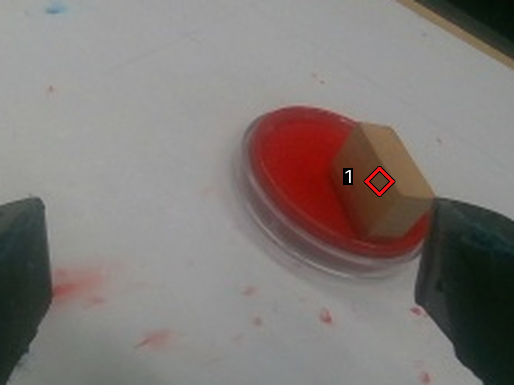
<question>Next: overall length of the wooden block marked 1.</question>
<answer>About 3.9 centimeters.</answer>
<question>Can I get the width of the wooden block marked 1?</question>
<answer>About 2.4 centimeters.</answer>
